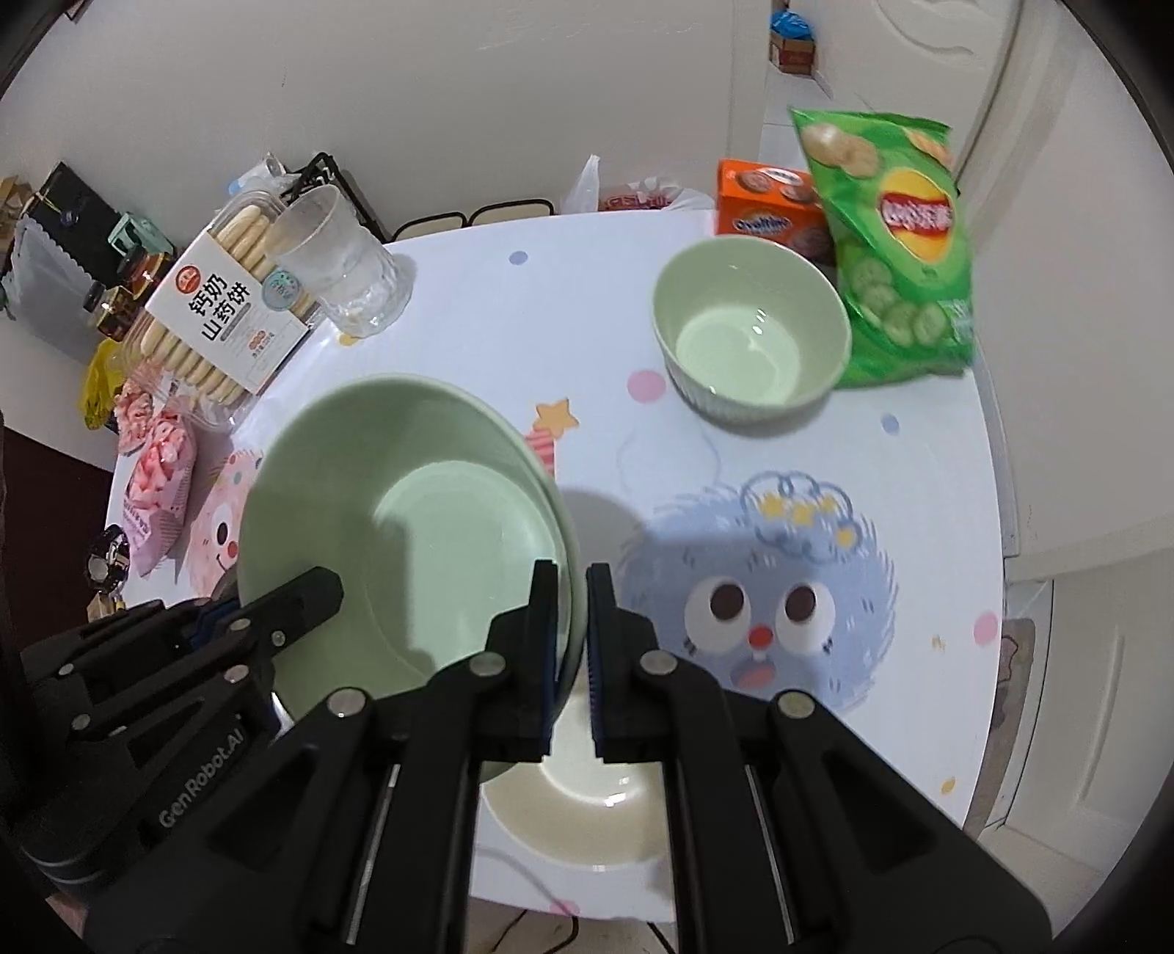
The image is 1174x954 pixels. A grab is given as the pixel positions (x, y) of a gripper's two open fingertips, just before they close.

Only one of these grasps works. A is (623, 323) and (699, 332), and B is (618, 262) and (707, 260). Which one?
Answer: A

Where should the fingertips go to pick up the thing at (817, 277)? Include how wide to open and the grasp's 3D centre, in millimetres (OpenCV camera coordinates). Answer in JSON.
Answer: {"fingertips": [[779, 357], [868, 371]], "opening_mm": 61, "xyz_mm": [156, -59, 237]}

